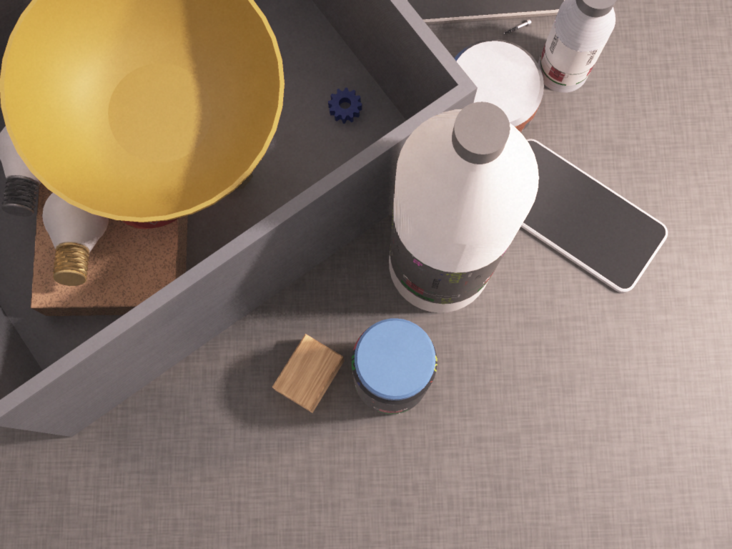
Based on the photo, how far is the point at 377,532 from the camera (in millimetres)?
745

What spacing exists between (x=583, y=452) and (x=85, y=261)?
0.430 m

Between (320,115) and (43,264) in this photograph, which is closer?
(43,264)

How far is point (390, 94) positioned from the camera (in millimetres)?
813

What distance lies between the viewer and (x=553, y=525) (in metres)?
0.746

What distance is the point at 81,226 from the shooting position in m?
0.713

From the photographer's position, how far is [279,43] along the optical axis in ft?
2.746

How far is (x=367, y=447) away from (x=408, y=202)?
0.276m

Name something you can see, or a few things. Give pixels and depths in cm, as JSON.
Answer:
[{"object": "phone", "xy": [591, 222], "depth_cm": 79.3}, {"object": "bulb", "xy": [71, 239], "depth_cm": 71.0}]

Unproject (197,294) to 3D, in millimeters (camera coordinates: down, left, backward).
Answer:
(14, 118, -644)

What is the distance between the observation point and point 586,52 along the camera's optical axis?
2.462 ft

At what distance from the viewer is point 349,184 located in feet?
2.129

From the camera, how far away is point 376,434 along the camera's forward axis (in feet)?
2.501

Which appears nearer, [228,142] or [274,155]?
[228,142]

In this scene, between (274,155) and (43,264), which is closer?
(43,264)

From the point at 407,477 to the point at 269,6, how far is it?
17.38 inches

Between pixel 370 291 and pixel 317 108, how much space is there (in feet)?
0.570

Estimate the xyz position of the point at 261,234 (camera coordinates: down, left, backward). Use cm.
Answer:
(-2.7, 7.1, -62.5)
